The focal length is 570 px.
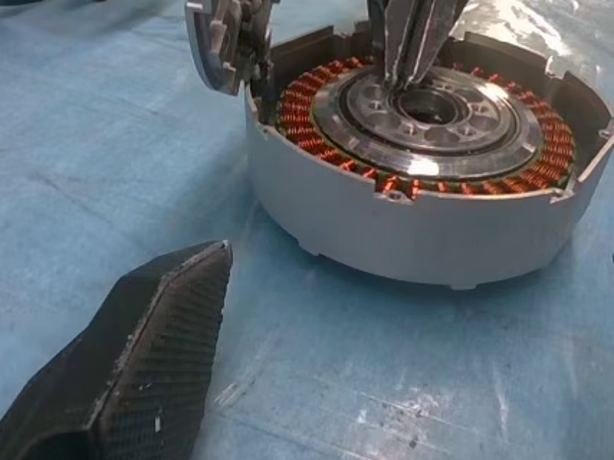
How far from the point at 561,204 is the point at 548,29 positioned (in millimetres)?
193

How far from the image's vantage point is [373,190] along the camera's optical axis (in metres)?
0.11

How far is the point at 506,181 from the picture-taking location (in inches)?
4.68

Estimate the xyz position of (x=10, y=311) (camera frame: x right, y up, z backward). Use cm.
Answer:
(-6.1, -1.7, -12.4)

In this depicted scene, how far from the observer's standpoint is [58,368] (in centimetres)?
6.9

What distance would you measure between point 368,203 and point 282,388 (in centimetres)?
4.0

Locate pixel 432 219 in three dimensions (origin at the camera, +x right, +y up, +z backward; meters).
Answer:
(0.024, 0.002, -0.108)

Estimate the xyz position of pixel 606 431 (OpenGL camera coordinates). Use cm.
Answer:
(5.9, -4.0, -10.8)

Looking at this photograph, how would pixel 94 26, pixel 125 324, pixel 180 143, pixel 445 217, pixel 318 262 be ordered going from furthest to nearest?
pixel 94 26 → pixel 180 143 → pixel 318 262 → pixel 445 217 → pixel 125 324

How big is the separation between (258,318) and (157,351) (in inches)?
2.03

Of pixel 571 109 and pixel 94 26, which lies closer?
pixel 571 109

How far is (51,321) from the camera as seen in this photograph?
0.12 meters

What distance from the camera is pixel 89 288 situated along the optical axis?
130 mm

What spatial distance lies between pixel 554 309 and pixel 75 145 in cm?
13.8

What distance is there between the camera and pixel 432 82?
0.14 metres

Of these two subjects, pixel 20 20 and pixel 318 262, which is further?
pixel 20 20

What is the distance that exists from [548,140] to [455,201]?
4.4cm

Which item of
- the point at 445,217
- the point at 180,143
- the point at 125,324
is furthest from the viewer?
the point at 180,143

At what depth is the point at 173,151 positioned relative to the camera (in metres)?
0.17

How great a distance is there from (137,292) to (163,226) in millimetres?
67

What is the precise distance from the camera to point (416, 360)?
11.9 centimetres

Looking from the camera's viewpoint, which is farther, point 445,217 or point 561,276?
point 561,276

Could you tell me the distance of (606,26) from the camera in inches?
10.80
